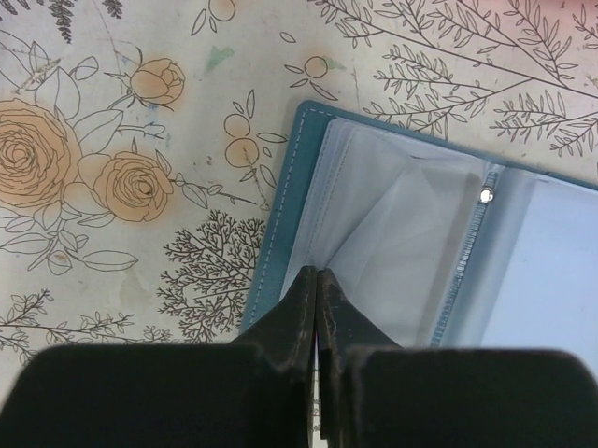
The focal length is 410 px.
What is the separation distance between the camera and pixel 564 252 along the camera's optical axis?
0.495 ft

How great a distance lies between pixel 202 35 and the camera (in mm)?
147

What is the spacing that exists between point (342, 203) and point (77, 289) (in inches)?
4.28

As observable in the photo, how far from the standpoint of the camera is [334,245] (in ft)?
0.514

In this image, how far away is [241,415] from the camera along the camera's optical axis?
0.103ft

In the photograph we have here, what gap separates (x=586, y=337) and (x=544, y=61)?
11.1cm

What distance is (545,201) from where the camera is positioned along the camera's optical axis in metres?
0.150

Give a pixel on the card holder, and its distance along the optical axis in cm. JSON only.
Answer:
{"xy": [565, 271], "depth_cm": 15.2}

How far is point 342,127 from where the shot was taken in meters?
0.150

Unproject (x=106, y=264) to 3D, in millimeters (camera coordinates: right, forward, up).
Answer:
(-75, 160, -16)

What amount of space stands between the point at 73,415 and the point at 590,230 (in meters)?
0.176

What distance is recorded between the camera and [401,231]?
155 millimetres

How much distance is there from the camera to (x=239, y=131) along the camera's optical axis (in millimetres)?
153

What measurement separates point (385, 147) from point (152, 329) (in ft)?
0.383

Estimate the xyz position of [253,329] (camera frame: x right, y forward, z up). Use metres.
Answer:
(-0.010, 0.090, -0.023)
